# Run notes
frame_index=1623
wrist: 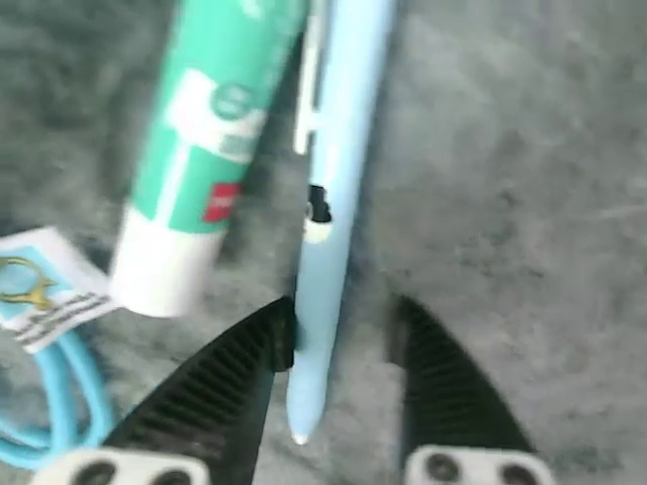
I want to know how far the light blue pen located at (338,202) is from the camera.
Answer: About 97 mm.
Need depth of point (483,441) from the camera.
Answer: About 81 mm.
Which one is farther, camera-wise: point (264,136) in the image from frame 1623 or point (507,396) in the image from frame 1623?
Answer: Point (507,396) in the image from frame 1623.
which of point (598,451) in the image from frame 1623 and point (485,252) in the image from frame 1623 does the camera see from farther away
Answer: Point (598,451) in the image from frame 1623.
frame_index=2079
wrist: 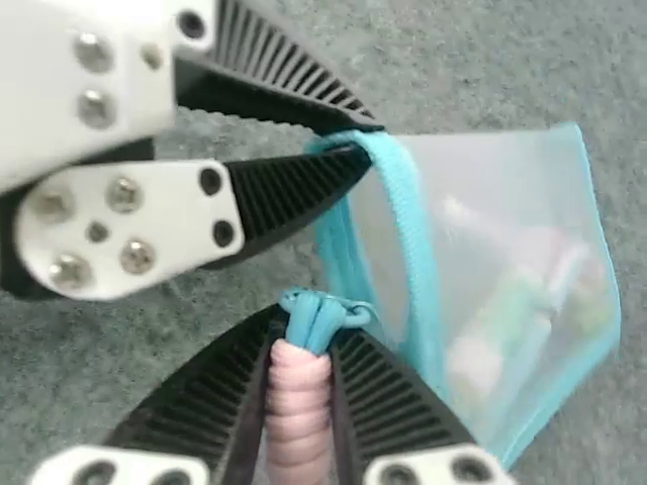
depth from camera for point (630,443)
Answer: About 271 mm.
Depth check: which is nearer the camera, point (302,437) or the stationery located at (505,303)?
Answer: Point (302,437).
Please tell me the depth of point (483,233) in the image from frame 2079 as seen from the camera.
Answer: About 266 mm.
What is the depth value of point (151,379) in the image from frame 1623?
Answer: About 129 mm.
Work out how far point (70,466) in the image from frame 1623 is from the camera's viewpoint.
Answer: About 71 mm.
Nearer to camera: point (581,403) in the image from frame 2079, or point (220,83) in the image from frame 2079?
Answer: Point (220,83) in the image from frame 2079.
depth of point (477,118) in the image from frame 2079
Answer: About 291 mm.
